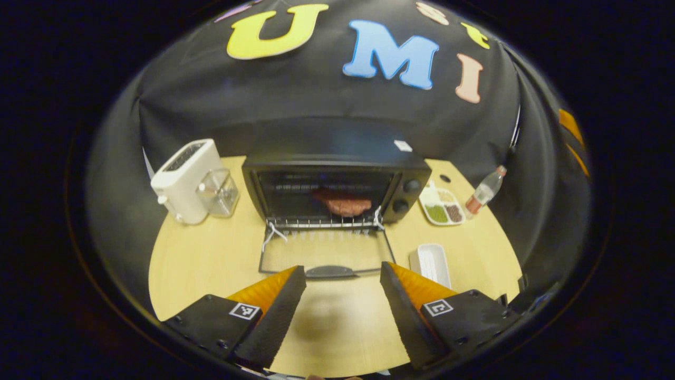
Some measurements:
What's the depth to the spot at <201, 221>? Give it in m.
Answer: approximately 0.364 m
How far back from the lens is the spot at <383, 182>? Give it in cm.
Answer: approximately 32.5 cm
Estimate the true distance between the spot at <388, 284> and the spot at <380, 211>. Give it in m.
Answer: approximately 0.272 m
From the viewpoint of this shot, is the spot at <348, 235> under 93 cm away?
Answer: yes
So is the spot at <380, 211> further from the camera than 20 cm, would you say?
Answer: yes
